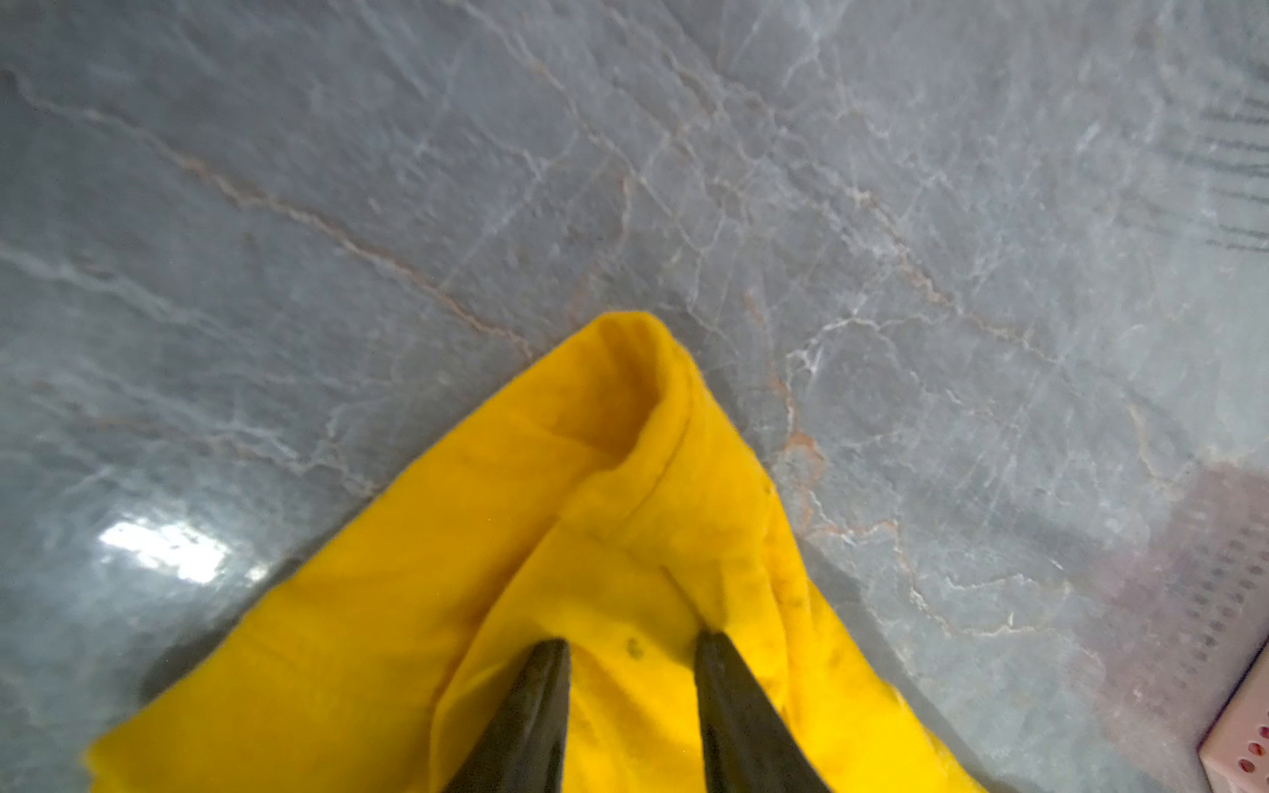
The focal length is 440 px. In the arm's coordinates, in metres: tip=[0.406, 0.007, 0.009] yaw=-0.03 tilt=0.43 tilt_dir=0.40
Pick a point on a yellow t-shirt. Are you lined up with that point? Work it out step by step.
Yellow t-shirt: pixel (588, 519)
Where the gripper would land: (631, 649)
Gap right in the picture ≈ -0.009 m
Gap up in the picture ≈ 0.032 m
Picture right, in the arm's axes = (cos(yaw), sin(yaw)) = (cos(-0.03), sin(-0.03)) = (1.000, -0.030)
Picture up, in the arm's axes = (-sin(yaw), cos(yaw)) = (0.030, 1.000)
Move = gap right × picture right + gap up × picture up = -0.009 × (1.000, -0.030) + 0.032 × (0.030, 1.000) = (-0.008, 0.032) m
Target = tip + move = (0.406, 0.007) + (-0.008, 0.032) = (0.398, 0.039) m
Distance to move = √((-0.008)² + 0.032²) = 0.033 m
Lined up (within 0.02 m)? 0.033 ≥ 0.02, so no
